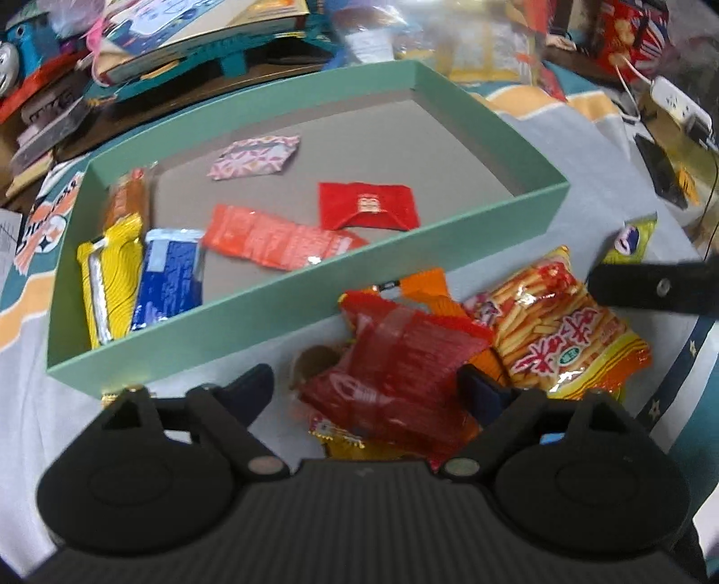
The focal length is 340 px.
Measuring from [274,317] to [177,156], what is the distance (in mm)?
243

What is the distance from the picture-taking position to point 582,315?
0.487 ft

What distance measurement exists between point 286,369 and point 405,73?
0.337m

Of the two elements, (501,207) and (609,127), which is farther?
(609,127)

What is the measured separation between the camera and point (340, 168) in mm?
287

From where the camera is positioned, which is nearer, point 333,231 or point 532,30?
point 333,231

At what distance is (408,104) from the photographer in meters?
0.352

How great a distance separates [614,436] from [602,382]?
9.9cm

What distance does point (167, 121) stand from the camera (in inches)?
10.37

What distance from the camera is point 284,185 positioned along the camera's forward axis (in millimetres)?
276

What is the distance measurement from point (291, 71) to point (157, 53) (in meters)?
0.205

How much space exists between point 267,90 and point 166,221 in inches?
6.43

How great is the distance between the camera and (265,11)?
13.05 inches

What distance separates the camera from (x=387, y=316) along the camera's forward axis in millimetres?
161

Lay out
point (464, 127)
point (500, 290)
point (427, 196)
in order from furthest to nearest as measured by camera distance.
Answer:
point (464, 127), point (427, 196), point (500, 290)

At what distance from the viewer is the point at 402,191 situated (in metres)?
0.254

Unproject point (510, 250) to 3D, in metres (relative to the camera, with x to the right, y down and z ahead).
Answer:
(0.113, -0.029, 0.238)

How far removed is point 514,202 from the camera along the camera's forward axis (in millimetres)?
191

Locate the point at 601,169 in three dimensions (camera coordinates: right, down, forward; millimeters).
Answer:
(281, -139, 300)

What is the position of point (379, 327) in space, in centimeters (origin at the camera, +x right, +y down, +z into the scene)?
(0.8, 1.8, 15.6)

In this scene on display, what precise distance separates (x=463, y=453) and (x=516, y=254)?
0.206 meters

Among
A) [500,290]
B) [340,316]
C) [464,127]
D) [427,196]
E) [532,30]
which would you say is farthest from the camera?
[532,30]
